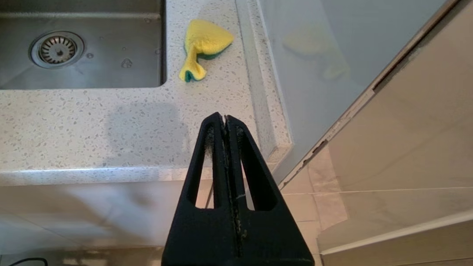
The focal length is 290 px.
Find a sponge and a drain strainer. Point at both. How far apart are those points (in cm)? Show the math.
Sponge: pixel (210, 38), depth ≈ 35.5 cm
Drain strainer: pixel (57, 48), depth ≈ 63.8 cm
Offset in the image plane ≈ 34.0 cm
Depth offset = 63.8 - 35.5 = 28.3 cm
Total distance = sqrt(offset in the image plane^2 + depth offset^2) = sqrt(34.0^2 + 28.3^2) = 44.2 cm
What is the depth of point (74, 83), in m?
0.598
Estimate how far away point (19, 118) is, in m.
0.305
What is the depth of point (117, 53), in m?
0.642
